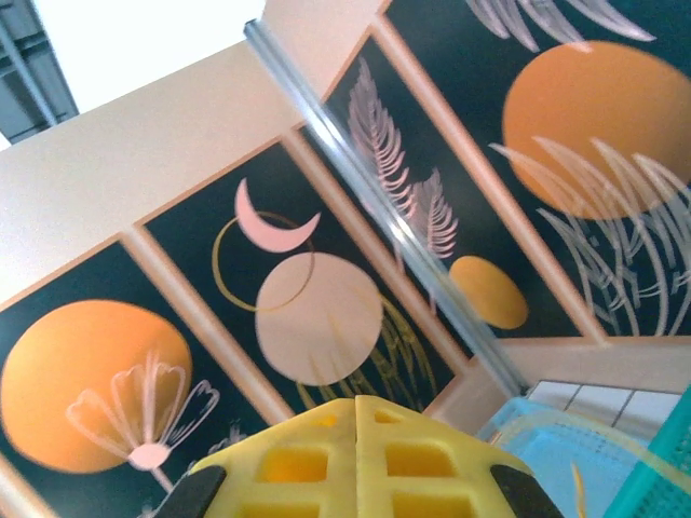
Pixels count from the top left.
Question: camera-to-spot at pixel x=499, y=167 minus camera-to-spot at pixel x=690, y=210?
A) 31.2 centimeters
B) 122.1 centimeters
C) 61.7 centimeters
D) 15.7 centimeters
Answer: D

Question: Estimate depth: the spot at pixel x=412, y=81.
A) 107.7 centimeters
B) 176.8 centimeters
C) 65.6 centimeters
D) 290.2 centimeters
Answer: C

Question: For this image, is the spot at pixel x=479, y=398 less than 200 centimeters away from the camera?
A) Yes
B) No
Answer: A

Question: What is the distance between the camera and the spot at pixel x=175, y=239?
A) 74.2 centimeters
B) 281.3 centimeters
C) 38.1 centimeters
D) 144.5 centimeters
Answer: A

